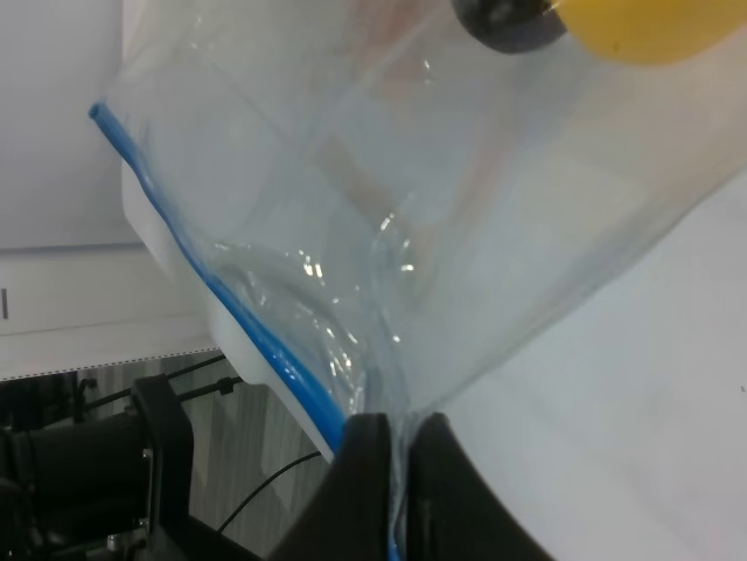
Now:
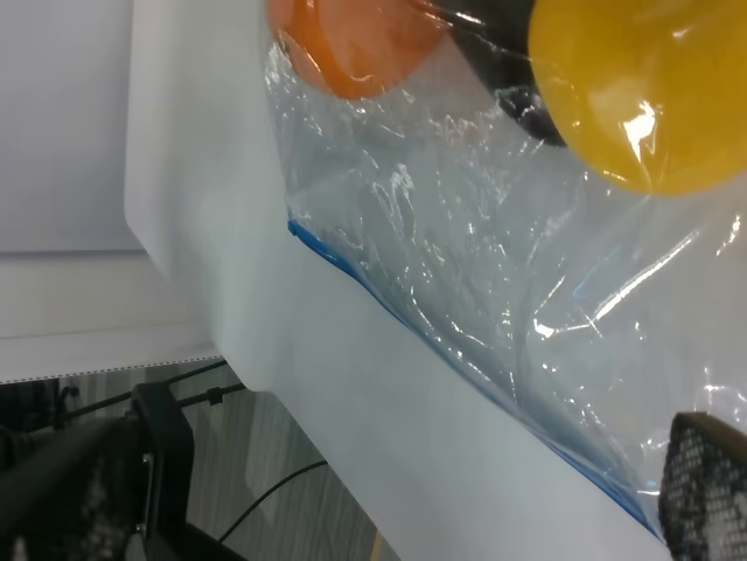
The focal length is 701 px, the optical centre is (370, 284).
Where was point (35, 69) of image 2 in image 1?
[26, 65]
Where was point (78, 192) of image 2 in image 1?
[76, 187]
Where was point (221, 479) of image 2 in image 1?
[238, 465]
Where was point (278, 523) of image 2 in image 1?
[295, 507]
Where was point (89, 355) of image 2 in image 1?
[98, 348]
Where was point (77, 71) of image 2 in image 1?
[68, 66]
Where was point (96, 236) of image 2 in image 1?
[96, 231]
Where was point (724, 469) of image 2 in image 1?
on the gripper
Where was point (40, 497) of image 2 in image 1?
on the gripper
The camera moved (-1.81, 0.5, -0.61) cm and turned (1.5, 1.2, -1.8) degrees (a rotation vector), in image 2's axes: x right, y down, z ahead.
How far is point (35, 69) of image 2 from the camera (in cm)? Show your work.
Match in image 1: (26, 65)
Lens distortion: small
With the camera's turn undone = (26, 65) rotated by (-1.5, -1.2, 1.8) degrees = (17, 72)
Disparity in x = 17 - 35 = -18 px
Pixels from centre = 17 - 370 = -353 px
Depth = (focal length · move right - pixels from centre · move ahead) / disparity = (701 · (-1.81) - (-353) · (-0.61)) / (-18) = (-1268.81 - 215.33) / (-18) = -1484.14 / (-18) = 82.5 cm
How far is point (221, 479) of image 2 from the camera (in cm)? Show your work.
Match in image 1: (238, 465)
Lens distortion: small
With the camera's turn undone = (238, 465) rotated by (-1.5, -1.2, 1.8) degrees = (216, 481)
Disparity in x = 216 - 221 = -5 px, too small to triangulate
Depth ≈ 261.2 cm
